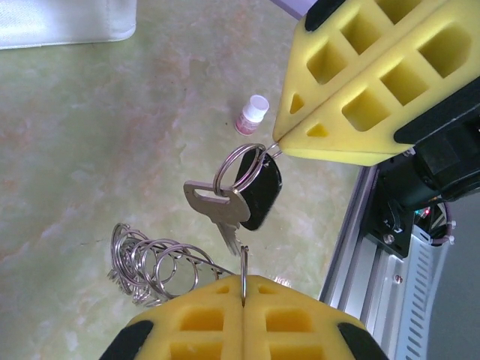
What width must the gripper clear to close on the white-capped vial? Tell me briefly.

About 27 millimeters.

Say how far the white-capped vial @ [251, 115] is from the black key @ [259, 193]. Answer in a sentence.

It comes to 266 millimeters.

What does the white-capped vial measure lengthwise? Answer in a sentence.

I make the white-capped vial about 55 millimeters.

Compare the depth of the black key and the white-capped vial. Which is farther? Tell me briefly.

Probably the white-capped vial.

